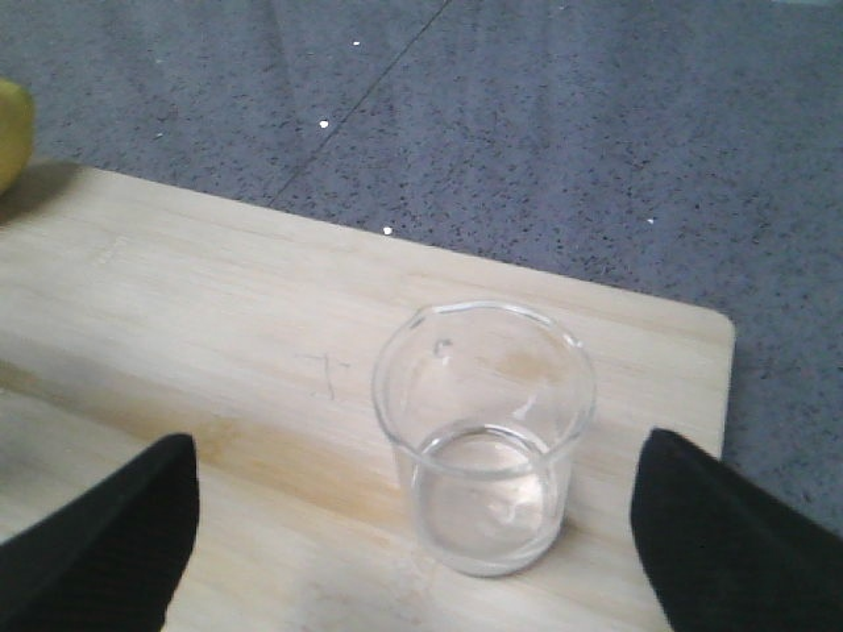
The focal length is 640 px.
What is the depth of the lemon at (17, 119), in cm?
26.8
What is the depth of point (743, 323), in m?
0.25
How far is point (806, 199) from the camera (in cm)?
29.9
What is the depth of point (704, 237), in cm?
28.4
